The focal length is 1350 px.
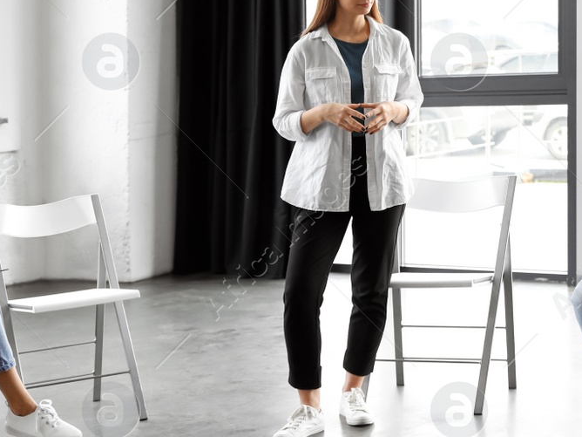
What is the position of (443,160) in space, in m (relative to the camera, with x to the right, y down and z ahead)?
(0.75, -0.29, 6.62)

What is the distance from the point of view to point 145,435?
3.85 metres

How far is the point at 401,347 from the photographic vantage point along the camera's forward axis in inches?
175

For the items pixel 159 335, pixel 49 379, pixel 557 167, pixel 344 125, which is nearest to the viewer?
pixel 344 125

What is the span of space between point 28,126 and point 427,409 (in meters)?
3.22

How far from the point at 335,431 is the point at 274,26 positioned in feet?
10.3

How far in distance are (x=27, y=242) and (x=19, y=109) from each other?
0.65m

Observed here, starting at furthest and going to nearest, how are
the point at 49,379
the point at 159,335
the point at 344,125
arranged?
the point at 159,335 → the point at 49,379 → the point at 344,125

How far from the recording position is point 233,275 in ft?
21.9

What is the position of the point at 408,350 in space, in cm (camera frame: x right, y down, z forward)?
(43, 49, 498)

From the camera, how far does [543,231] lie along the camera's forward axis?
6454mm

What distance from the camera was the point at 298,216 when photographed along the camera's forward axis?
3.82 meters

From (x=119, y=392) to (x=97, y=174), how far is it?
2.41 meters

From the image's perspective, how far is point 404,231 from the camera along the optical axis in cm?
678

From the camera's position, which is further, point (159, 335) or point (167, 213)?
point (167, 213)

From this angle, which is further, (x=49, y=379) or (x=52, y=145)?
(x=52, y=145)

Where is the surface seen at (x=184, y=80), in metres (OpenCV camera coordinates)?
(-0.53, -0.69, 6.78)

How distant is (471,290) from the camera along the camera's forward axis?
20.4 ft

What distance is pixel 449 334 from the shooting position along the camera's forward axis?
206 inches

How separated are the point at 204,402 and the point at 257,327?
120 centimetres

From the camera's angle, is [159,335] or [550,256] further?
[550,256]

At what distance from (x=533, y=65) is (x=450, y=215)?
856 mm

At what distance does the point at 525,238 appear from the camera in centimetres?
651
